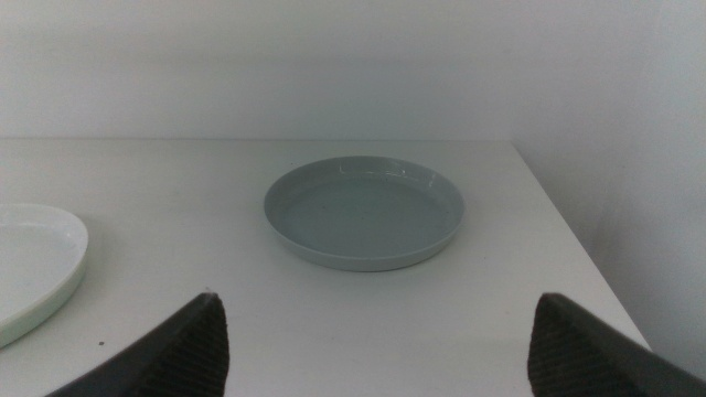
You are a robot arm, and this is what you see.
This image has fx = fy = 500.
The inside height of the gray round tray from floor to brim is 1.7 centimetres.
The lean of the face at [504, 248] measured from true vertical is 90°.
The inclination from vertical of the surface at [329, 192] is 87°.
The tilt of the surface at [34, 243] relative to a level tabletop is 4°.
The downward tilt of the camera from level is 30°.
